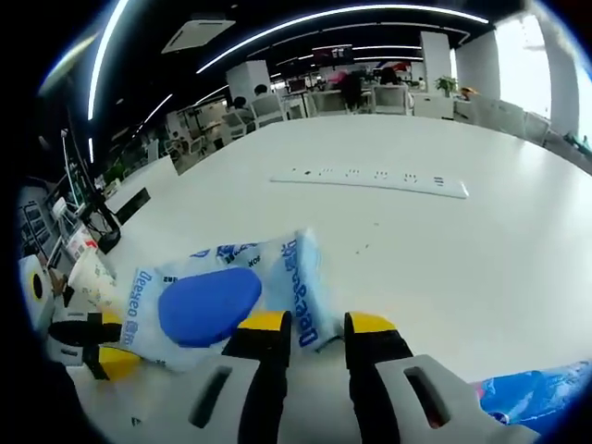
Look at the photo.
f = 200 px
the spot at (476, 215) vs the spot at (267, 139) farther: spot at (267, 139)
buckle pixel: No buckle visible
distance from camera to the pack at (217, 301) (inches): 5.2
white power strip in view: 1
